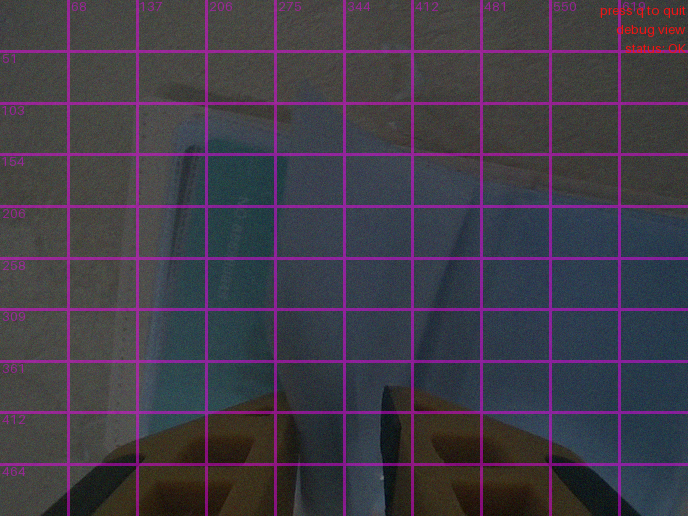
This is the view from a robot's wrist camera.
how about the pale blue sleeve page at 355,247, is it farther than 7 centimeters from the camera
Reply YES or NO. YES
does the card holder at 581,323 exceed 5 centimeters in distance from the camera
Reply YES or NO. YES
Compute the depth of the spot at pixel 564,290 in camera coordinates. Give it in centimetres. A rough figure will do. 10 centimeters
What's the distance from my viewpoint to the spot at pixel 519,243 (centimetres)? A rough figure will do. 10 centimeters
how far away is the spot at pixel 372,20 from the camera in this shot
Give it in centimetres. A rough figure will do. 10 centimeters
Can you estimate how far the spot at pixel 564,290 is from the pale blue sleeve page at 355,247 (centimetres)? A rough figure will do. 5 centimeters
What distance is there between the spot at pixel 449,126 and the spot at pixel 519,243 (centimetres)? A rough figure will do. 3 centimeters
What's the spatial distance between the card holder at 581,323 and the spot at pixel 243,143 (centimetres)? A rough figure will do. 9 centimeters
